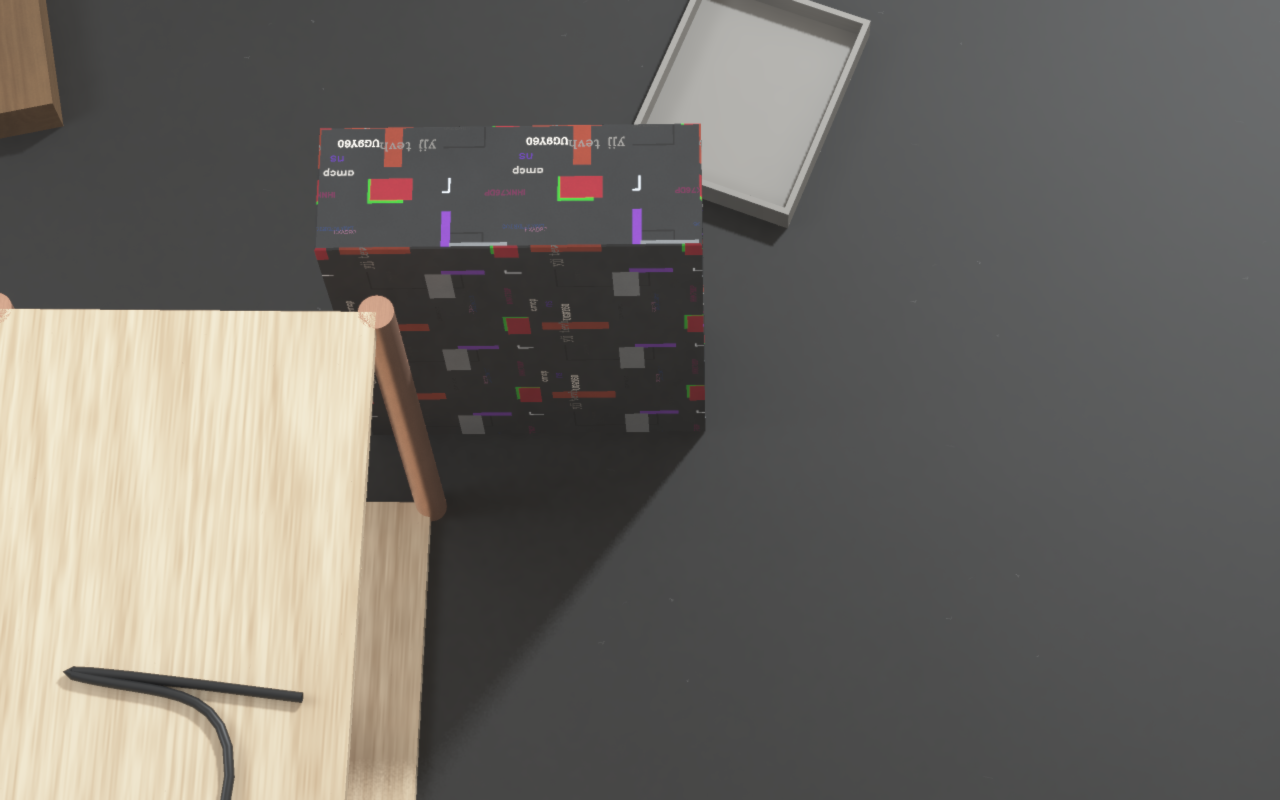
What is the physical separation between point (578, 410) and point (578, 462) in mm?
34

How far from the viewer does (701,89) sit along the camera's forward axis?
1.446 metres

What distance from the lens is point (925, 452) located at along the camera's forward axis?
4.487 feet

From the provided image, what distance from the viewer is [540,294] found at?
1222 mm

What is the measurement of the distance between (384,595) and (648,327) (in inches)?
7.89

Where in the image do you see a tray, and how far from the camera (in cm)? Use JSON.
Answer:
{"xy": [757, 94], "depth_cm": 144.4}

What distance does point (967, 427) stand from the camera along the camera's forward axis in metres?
1.372

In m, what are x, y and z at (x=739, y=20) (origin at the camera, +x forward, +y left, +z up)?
(1.461, -0.053, 0.202)

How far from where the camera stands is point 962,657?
1.327 metres

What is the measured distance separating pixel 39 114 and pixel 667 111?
0.328 metres

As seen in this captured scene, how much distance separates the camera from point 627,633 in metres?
1.336

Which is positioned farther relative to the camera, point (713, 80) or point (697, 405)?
point (713, 80)

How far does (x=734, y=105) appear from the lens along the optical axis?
144.2 cm

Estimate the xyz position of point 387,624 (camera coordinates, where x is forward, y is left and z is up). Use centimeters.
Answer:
(133.5, 12.3, -10.9)

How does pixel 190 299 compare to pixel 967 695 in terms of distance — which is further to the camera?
pixel 190 299

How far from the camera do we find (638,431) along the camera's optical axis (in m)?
1.375

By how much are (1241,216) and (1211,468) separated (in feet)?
0.462
